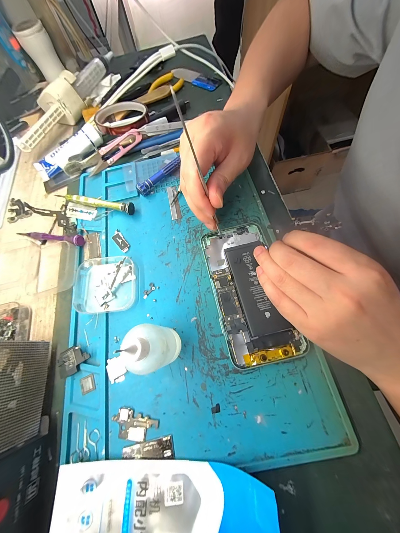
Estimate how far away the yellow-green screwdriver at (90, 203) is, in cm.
25.6
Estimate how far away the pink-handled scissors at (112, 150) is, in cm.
28.3
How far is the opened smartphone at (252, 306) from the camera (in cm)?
19.9
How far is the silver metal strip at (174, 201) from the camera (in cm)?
25.5
